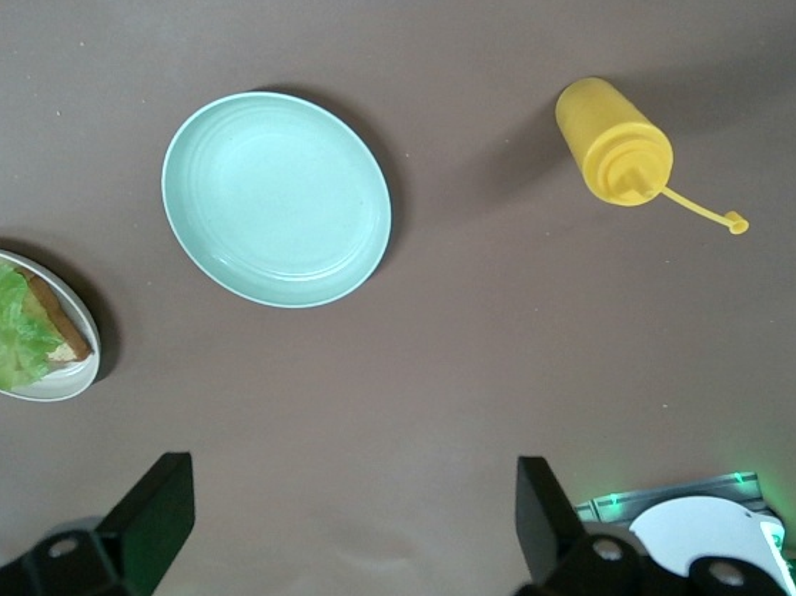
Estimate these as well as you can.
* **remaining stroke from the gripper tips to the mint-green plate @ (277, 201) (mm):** 351
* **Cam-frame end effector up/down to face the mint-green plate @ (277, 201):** up
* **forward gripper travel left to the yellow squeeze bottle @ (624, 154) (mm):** 156
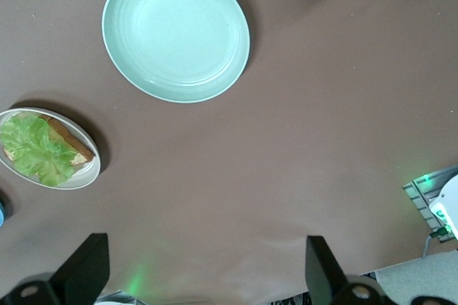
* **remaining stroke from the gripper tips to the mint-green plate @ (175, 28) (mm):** 319
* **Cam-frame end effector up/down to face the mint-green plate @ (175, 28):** up
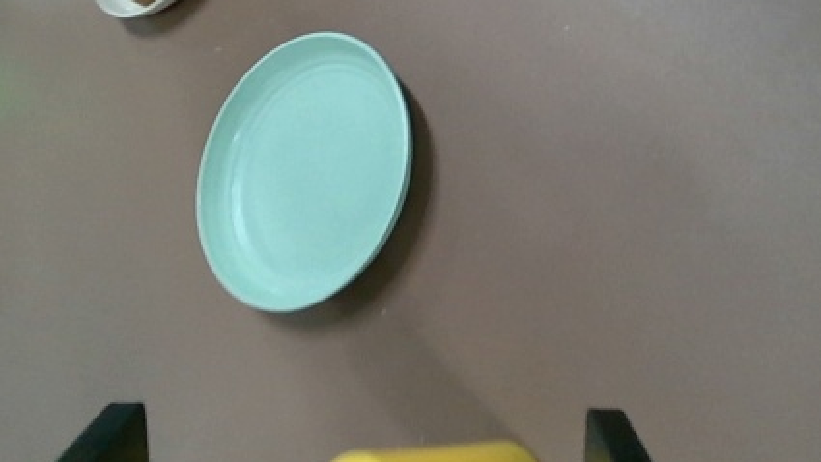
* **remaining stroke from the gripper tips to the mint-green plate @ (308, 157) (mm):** 383
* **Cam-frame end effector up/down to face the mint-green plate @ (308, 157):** up
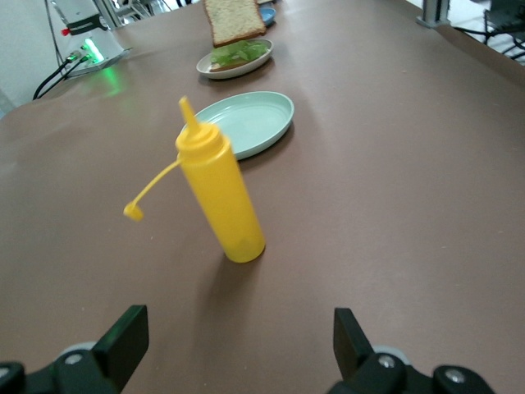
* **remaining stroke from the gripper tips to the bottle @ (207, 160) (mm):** 94
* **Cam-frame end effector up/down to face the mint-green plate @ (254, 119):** up
